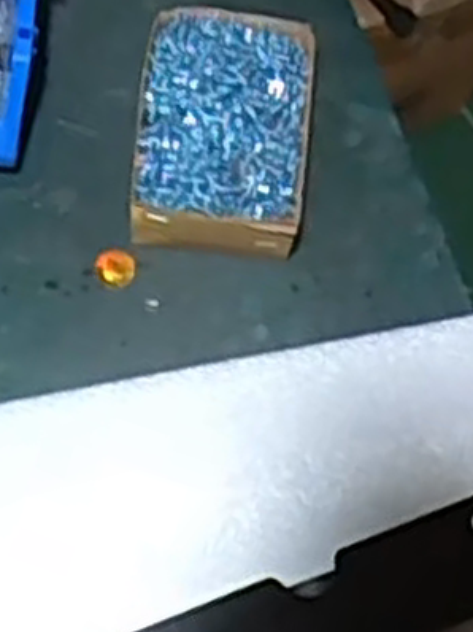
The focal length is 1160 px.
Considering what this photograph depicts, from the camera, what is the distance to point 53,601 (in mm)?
603

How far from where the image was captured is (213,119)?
66.3 centimetres

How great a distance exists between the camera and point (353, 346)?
668mm

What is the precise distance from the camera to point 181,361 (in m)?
0.657

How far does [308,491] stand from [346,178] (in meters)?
0.194

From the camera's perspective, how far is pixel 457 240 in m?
1.497

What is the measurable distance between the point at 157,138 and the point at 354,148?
130 mm

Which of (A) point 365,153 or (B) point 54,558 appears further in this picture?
(A) point 365,153

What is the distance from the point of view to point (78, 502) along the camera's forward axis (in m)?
0.621

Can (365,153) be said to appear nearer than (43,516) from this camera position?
No

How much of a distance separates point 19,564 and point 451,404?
0.253m

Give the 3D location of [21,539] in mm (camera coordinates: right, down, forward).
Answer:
(-114, 118, 612)

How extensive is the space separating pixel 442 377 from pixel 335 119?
0.574 feet

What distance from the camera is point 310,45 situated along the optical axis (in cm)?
68.4

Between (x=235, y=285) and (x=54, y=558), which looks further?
(x=235, y=285)

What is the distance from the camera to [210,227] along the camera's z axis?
0.651 metres

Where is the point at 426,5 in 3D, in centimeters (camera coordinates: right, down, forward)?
(23.8, -39.0, 147.1)

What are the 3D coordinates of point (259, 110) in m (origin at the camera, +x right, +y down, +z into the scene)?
(0.013, -0.118, 0.665)

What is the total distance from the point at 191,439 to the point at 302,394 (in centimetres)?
6.8

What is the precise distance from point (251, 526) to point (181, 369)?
0.095 meters

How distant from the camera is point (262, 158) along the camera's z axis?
0.658m
